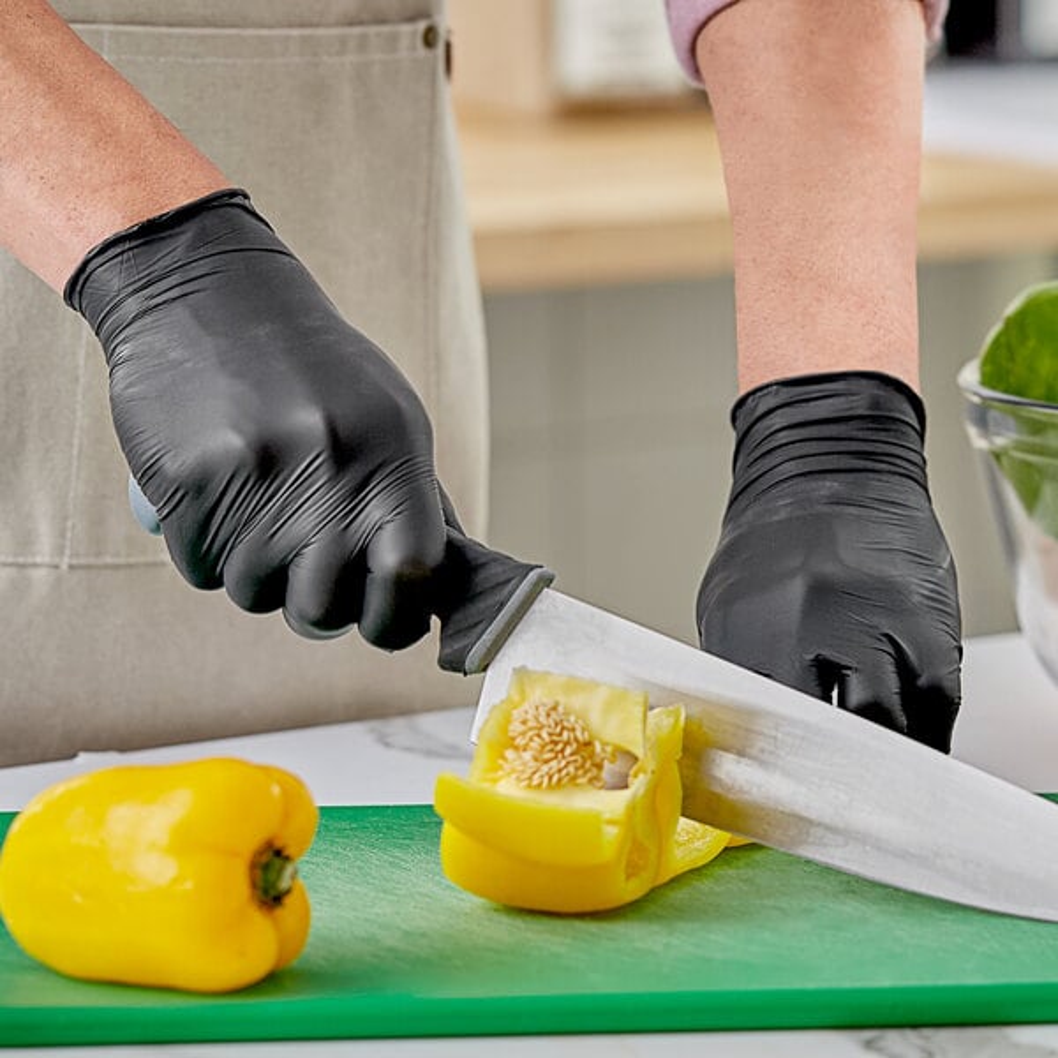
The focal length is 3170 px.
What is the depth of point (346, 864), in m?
1.024
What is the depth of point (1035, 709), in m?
1.245
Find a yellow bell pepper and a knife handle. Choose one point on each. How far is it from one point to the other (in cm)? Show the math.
Yellow bell pepper: pixel (572, 801), depth ≈ 98.7 cm
Knife handle: pixel (457, 598), depth ≈ 101.5 cm
Difference in the image plane ≈ 7.2 cm
Depth difference = 101.5 − 98.7 = 2.8 cm
Total distance = √(difference in the image plane² + depth difference²) = √(7.2² + 2.8²) = 7.7 cm
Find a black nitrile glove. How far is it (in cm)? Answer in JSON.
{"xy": [267, 424], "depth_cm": 97.4}
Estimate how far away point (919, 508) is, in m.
1.118
